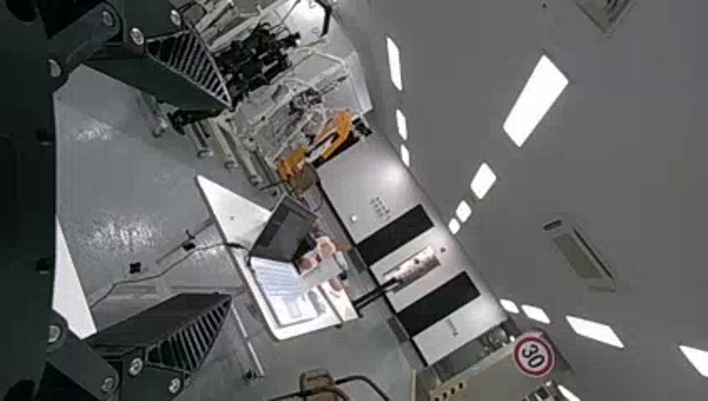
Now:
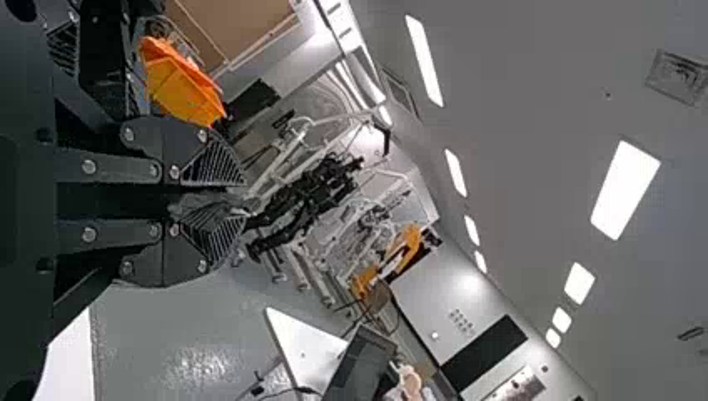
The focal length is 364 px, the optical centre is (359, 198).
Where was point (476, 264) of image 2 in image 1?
[401, 157]
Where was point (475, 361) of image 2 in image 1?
[386, 241]
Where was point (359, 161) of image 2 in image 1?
[295, 37]
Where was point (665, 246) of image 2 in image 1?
[554, 155]
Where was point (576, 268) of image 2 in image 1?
[483, 168]
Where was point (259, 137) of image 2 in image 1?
out of view
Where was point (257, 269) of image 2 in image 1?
[182, 141]
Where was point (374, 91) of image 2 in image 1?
out of view
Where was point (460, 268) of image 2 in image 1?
[385, 159]
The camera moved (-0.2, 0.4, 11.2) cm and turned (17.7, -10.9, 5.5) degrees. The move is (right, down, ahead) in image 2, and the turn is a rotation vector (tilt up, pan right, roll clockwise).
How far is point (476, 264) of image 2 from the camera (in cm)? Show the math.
Match in image 1: (401, 157)
Lens distortion: small
Without the rotation = (401, 157) rotated by (-17.7, 10.9, -5.5) degrees = (476, 264)
Disparity in x = 476 - 476 = 0 px, too small to triangulate
Depth by eye: about 784.7 cm
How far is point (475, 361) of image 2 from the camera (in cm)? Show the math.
Match in image 1: (386, 241)
Lens distortion: small
Without the rotation = (386, 241) rotated by (-17.7, 10.9, -5.5) degrees = (474, 361)
Disparity in x = 474 - 475 = -1 px, too small to triangulate
Depth by eye: about 790.3 cm
